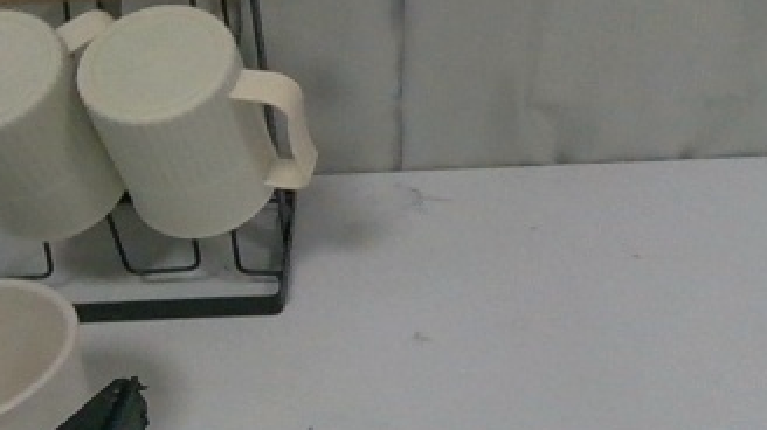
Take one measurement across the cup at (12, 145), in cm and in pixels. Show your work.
Actual span ≈ 11.6 cm
Opposite edges: (1, 9), (20, 235)
Apparent span = √((20 − 1)² + (235 − 9)²) = 227 px
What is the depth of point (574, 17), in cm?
57.0
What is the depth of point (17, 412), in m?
0.336
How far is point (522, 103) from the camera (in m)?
0.611
